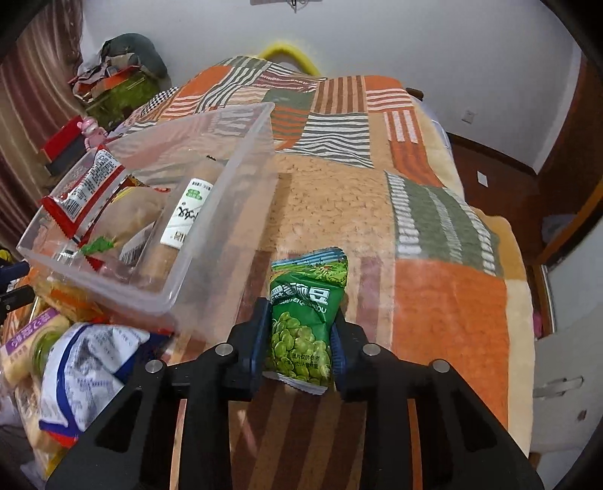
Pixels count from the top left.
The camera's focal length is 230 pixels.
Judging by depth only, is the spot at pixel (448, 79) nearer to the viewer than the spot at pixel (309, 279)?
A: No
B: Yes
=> A
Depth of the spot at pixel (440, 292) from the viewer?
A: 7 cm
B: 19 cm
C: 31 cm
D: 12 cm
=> D
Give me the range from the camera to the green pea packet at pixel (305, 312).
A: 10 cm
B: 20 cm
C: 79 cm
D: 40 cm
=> A
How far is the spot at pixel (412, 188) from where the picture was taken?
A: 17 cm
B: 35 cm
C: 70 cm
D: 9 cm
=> A
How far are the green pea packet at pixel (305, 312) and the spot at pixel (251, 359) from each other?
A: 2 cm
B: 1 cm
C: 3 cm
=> C
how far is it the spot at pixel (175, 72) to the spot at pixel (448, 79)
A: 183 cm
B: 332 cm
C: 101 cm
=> A
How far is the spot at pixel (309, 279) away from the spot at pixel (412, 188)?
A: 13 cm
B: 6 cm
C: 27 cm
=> A
